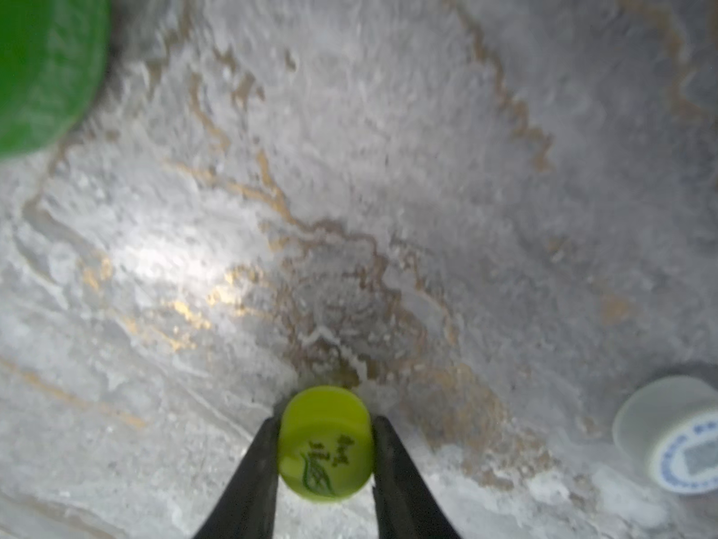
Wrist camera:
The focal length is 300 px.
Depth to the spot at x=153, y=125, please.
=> Estimated at 65 millimetres.
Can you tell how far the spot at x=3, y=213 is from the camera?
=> About 67 millimetres from the camera.
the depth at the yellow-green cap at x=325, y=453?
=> It's roughly 81 millimetres from the lens.
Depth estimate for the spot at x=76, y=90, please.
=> Roughly 56 millimetres from the viewpoint.
